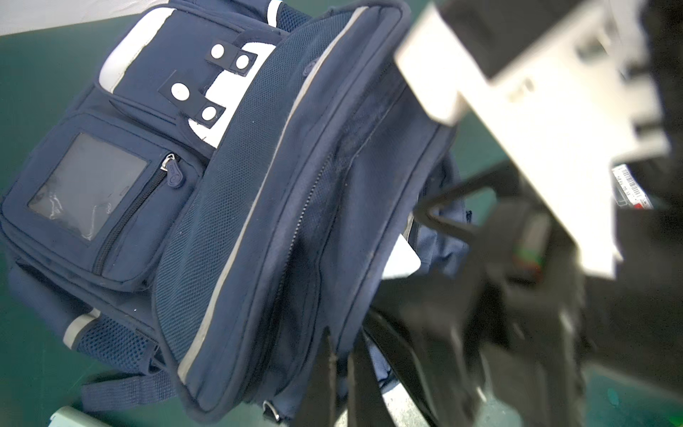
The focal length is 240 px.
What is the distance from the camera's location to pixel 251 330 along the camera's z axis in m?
0.10

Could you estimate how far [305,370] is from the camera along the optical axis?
0.10 m

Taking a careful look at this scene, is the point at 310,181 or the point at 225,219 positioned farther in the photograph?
the point at 225,219

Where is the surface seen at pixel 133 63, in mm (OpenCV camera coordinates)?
(-213, -140, 247)

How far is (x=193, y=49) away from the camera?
0.25m

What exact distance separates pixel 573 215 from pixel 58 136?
0.41 metres

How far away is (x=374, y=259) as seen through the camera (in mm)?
83

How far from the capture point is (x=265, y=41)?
25.5cm

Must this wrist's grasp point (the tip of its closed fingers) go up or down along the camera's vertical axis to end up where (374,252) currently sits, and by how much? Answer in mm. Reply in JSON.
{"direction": "up", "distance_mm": 36}

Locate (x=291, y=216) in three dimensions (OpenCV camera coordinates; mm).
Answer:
(-19, 3, 97)

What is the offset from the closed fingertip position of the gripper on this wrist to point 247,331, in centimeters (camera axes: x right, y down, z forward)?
(-3.6, -0.4, 0.2)

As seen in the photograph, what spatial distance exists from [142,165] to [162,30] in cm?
14.4

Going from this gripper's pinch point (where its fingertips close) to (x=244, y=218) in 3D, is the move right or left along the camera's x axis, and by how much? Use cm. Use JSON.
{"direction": "left", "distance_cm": 5.0}

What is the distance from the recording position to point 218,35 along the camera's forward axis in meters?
0.25

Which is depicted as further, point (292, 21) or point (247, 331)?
point (292, 21)

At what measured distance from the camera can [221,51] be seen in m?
0.24

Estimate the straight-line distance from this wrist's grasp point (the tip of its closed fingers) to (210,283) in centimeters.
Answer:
7.1

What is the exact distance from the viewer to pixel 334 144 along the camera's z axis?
0.10 metres

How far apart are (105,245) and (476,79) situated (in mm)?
287

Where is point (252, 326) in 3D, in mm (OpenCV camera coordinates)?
(-35, 45, 96)

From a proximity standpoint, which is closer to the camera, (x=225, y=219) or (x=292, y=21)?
(x=225, y=219)

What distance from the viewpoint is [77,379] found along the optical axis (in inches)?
9.08

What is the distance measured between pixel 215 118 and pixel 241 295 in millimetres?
190

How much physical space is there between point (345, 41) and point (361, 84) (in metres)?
0.03

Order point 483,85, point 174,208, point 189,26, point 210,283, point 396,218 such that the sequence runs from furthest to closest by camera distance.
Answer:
1. point 189,26
2. point 174,208
3. point 210,283
4. point 396,218
5. point 483,85

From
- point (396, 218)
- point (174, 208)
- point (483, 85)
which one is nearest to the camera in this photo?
point (483, 85)

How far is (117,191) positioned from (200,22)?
184 mm
